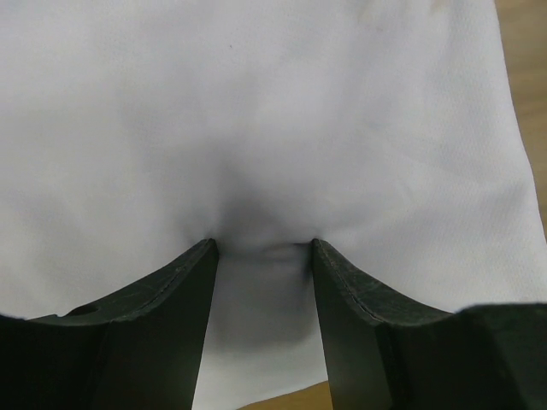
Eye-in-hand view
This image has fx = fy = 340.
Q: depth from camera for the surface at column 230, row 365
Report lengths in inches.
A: 6.5
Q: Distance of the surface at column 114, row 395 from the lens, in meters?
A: 0.063
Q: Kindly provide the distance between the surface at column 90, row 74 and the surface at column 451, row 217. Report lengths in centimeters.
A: 16.3
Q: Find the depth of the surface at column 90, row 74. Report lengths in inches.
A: 5.3
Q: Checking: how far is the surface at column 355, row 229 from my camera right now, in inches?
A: 5.8
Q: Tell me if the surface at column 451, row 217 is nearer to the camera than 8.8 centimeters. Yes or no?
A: no
